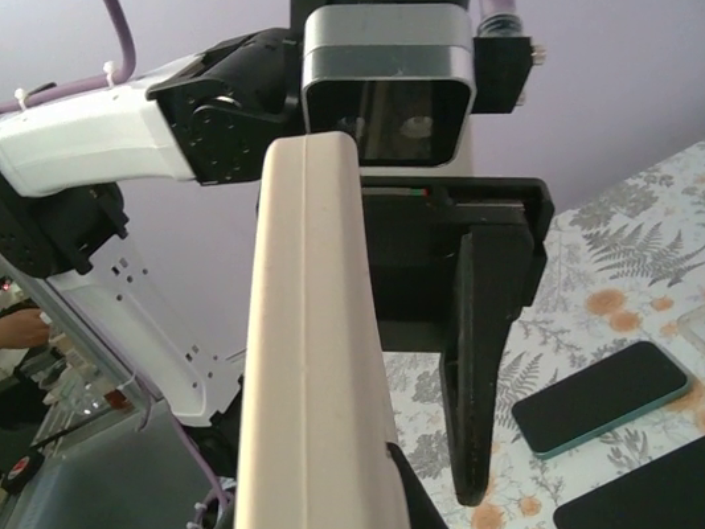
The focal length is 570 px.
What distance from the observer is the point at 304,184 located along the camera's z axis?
0.334ft

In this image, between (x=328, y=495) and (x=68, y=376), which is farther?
(x=68, y=376)

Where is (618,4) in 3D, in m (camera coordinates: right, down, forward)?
(0.337, -0.330, 0.743)

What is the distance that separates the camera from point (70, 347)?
889 mm

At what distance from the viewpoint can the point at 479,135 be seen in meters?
0.80

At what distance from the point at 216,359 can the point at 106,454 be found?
1.528 feet

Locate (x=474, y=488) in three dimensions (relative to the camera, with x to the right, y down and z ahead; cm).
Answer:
(3.1, 5.8, 14.7)

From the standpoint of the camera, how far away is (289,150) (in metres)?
0.11

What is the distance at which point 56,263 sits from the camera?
1.419 ft

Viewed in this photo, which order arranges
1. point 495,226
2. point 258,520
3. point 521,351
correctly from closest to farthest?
point 258,520
point 495,226
point 521,351

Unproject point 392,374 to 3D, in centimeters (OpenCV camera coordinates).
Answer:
(4.8, 13.6, 70.1)

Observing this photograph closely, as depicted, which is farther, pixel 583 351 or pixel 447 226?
pixel 583 351

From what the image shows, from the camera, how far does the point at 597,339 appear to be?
59.0cm

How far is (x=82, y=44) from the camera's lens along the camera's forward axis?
0.68m

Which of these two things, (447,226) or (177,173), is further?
(177,173)

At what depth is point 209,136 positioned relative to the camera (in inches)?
11.18

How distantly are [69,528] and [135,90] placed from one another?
2.387 ft

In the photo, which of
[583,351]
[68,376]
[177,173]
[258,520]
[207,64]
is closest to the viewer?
[258,520]

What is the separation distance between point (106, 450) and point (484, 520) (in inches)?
25.47

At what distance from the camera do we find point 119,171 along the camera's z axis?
35.1 cm

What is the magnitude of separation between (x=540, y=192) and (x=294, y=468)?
0.516 ft

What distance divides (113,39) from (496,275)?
26.67 inches
